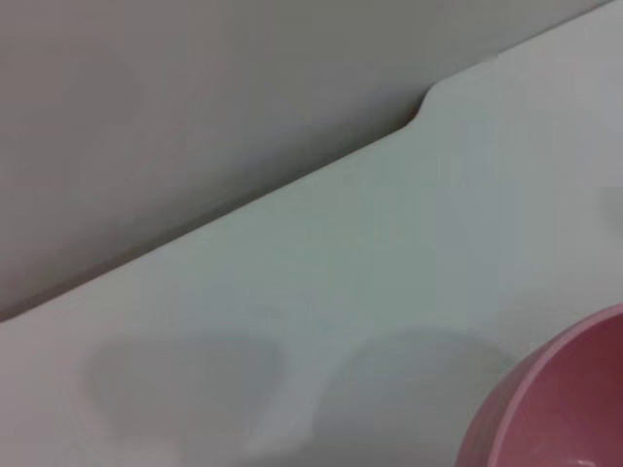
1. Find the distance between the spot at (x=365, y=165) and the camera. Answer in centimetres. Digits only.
42.6
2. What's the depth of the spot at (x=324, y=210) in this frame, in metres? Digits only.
0.400
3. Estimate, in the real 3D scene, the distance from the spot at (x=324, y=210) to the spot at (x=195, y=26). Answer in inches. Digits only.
6.0
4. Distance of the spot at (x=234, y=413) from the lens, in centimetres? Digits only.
31.5
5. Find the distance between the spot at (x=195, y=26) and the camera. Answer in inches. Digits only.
11.6
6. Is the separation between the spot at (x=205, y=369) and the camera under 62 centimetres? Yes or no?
Yes
